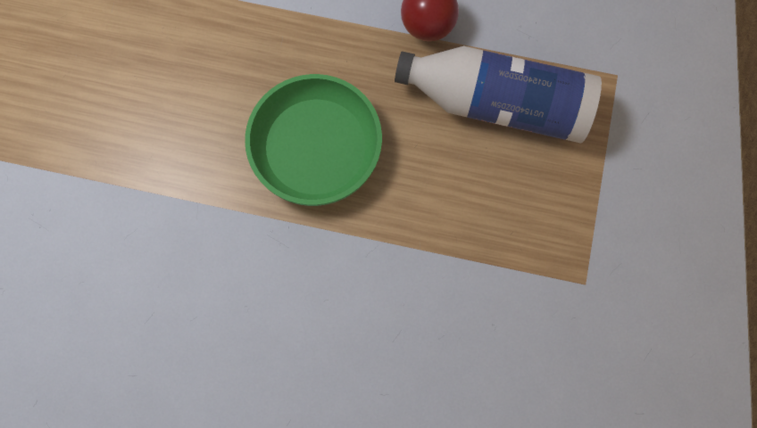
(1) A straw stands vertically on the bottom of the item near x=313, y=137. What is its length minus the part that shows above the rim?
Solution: ~1 inch
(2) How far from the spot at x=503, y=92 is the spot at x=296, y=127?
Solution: ~8 inches
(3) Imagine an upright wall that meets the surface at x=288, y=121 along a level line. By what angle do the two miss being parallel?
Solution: ~90°
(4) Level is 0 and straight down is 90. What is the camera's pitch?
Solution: ~78°
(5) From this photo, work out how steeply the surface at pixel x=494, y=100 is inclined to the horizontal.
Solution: ~43°
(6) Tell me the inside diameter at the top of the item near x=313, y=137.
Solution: ~5 inches
